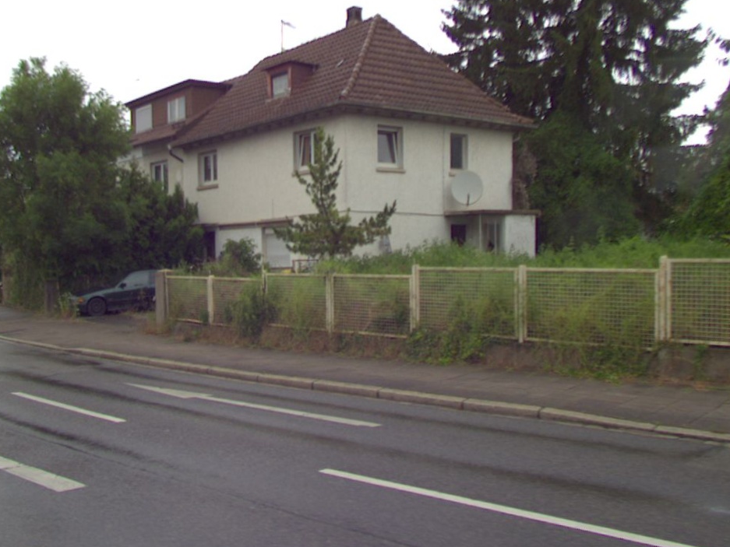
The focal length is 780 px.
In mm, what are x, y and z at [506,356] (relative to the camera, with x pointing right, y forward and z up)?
(1994, 11638, -1168)

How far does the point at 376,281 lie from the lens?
1471 centimetres

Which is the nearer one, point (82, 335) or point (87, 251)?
point (82, 335)

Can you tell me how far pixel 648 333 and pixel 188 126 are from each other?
22368 millimetres

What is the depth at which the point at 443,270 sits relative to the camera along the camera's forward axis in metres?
13.7

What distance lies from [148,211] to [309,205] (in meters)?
6.41

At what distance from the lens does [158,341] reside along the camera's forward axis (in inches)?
625

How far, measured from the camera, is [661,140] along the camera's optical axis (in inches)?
1364

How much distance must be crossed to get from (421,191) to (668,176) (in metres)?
15.1

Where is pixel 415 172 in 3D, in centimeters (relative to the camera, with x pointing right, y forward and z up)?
(150, 2451, 305)

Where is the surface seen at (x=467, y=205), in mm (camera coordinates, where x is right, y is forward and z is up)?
(3078, 24720, 2060)

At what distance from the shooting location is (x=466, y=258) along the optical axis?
1383 cm

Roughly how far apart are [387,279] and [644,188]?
24.1 m

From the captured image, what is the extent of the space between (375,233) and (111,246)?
9621mm

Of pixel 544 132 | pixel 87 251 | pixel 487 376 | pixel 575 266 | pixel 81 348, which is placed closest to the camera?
pixel 487 376

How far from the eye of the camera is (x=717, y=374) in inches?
383

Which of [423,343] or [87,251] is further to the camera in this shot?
[87,251]

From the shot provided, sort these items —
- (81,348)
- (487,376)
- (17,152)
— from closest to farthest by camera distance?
(487,376), (81,348), (17,152)

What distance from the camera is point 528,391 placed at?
928 centimetres

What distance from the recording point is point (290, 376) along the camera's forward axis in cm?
1129

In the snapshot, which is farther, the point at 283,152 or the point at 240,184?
the point at 240,184

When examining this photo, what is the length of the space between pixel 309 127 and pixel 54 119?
8109mm

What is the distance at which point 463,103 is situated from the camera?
2563cm
